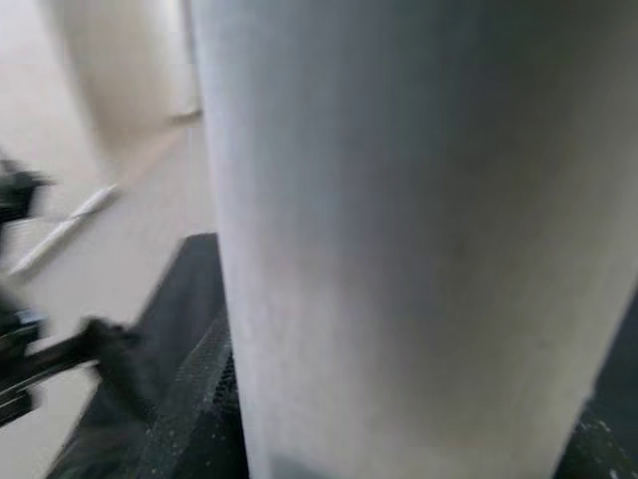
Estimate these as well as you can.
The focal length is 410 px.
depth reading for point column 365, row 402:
5.6 cm
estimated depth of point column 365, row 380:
5.4 cm
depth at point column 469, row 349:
5.1 cm
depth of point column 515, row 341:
5.1 cm
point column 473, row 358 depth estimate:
5.2 cm
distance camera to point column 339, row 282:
5.0 cm
